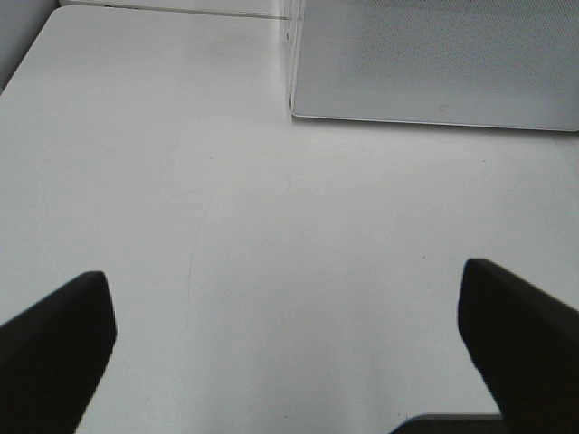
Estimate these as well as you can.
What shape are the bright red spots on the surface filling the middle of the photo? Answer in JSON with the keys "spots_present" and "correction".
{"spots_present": false, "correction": "The surface is plain and pale, with no bright red spots."}
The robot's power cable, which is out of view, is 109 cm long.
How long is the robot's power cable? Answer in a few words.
109 cm
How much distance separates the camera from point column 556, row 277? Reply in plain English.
Measured from the camera, point column 556, row 277 is 42 cm away.
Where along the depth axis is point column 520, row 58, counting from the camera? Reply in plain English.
Along the camera's viewing axis, point column 520, row 58 is 47 cm out.
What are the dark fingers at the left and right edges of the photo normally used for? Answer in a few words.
Grasping and holding objects
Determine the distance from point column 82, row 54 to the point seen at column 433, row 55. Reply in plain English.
Measured point to point, point column 82, row 54 and the point seen at column 433, row 55 are 45 cm apart.
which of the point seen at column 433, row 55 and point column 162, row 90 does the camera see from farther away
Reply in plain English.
Ranking the point seen at column 433, row 55 and point column 162, row 90 by depth, the farther comes out as point column 162, row 90.
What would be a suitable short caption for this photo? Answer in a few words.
Robot gripper over a bare white surface
